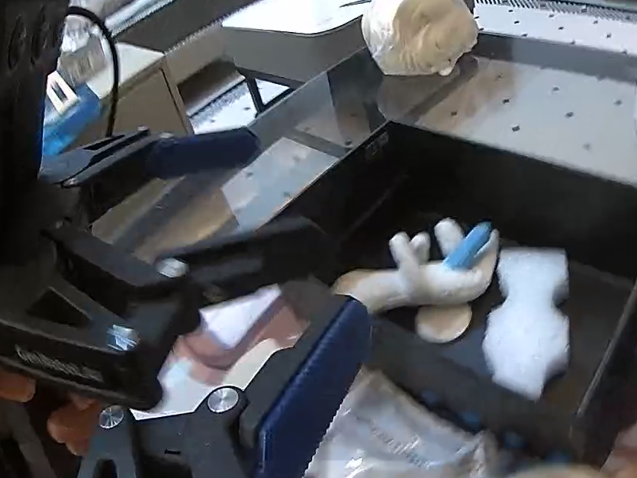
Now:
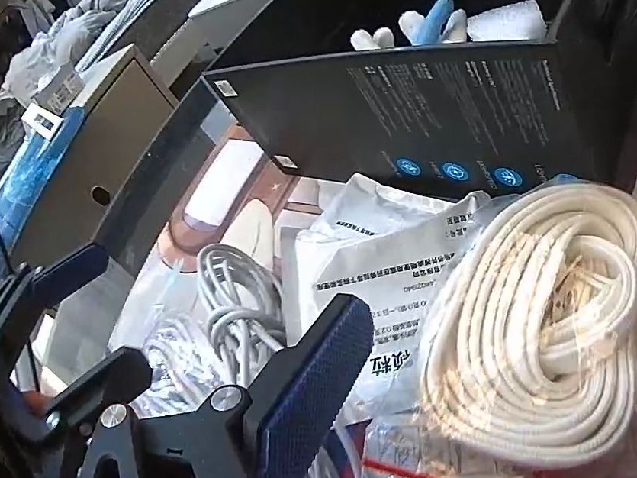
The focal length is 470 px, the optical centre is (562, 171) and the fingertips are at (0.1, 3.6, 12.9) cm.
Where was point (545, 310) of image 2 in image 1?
out of view
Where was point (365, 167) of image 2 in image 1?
[389, 373]
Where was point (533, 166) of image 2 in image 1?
[535, 435]
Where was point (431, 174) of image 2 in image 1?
[448, 406]
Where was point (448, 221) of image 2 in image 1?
[460, 464]
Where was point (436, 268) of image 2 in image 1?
out of view
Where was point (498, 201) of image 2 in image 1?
[502, 456]
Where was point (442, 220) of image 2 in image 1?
[456, 463]
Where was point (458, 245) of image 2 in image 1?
out of view
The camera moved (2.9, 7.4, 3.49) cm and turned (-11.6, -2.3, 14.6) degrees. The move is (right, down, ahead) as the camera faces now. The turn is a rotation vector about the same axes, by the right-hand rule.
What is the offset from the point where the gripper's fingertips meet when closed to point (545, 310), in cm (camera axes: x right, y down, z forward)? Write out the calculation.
Same point in image 1: out of view, so can't triangulate
Estimated depth ≈ 11.3 cm
Right of the camera = (x - centre x) × depth / focal length = (545 - 562) × 11.3 / 470 = -0.4 cm
Down from the camera = (y - centre y) × depth / focal length = (310 - 171) × 11.3 / 470 = 3.3 cm
From the fingertips = (right, down, depth) - fingertips = (-0.4, 3.3, 11.3) - (0.1, 3.6, 12.9) = (-0.5, -0.3, -1.6) cm
Would closing now pinch that exact spot? yes
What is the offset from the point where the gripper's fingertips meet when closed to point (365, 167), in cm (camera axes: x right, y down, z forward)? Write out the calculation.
Same point in image 1: (389, 373)
Lens distortion: too large to triangulate
Estimated depth ≈ 18.5 cm
Right of the camera ≈ -8.3 cm
Down from the camera ≈ -0.2 cm
From the fingertips = (right, down, depth) - fingertips = (-8.3, -0.2, 18.5) - (0.1, 3.6, 12.9) = (-8.4, -3.8, 5.6) cm
Would closing now pinch that exact spot? no
